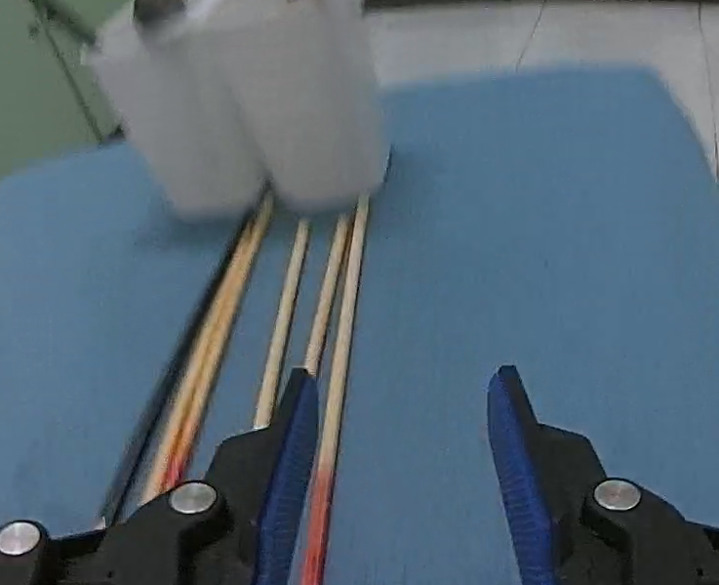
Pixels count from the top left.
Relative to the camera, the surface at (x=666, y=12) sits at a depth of 144.4 cm.
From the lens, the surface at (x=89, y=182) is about 44.3 cm away.
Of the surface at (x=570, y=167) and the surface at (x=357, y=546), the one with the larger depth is the surface at (x=570, y=167).
